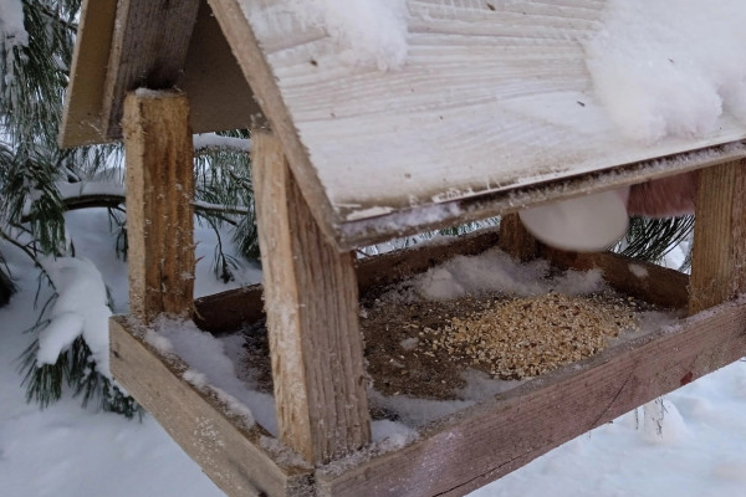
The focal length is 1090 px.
the grain pile camera depth: 87.5 centimetres
closer one (the spot at pixel (260, 52), the feeding tray at (435, 444)): The spot at pixel (260, 52)
distance between the grain pile at (537, 333) and the corner post at (308, 318): 29.6 centimetres
the corner post at (308, 318) camera range: 61.9 centimetres
point-to-point distance the feeding tray at (435, 444)–the spot at pixel (427, 456): 0.9 centimetres
viewer distance to the spot at pixel (538, 87): 64.5 centimetres
the spot at pixel (427, 456) camera distance: 66.5 centimetres
